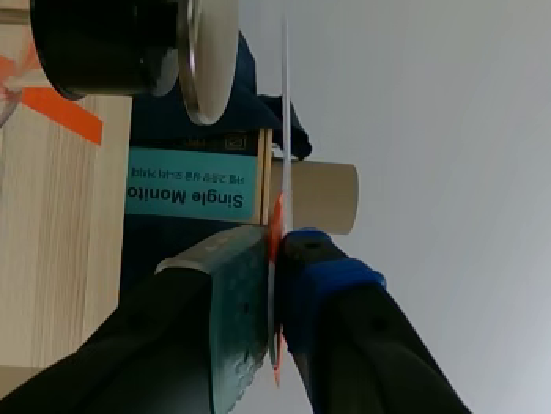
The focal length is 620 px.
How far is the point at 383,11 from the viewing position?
1.016 metres

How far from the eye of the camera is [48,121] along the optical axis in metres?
0.401

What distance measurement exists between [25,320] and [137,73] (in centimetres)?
27.3

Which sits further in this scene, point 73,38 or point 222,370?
point 73,38

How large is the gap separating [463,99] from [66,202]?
0.823 m

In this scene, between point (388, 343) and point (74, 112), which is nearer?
point (388, 343)

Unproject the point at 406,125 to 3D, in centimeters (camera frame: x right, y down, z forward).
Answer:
(24.0, -14.9, 111.4)

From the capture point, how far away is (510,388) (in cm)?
148.7

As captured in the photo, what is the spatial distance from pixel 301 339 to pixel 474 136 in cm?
107.3

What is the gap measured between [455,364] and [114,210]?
1170 mm

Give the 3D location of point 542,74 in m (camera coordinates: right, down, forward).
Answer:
(0.460, -0.229, 1.032)

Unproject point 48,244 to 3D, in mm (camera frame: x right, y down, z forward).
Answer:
(-143, 24, 404)

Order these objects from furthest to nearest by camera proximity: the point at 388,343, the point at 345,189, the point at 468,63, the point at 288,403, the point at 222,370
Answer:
the point at 288,403
the point at 468,63
the point at 345,189
the point at 222,370
the point at 388,343

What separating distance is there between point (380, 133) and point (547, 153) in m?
0.313

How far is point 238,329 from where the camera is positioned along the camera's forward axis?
11.0 centimetres

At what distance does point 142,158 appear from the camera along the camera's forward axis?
60.7cm

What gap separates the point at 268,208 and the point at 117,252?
0.159 metres

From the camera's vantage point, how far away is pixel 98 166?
480 mm

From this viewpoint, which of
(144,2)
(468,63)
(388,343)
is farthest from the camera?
(468,63)

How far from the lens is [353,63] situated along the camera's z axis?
1068 mm

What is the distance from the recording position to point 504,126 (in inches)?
42.92

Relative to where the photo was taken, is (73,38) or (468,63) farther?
(468,63)

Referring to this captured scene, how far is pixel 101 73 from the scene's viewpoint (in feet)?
0.500
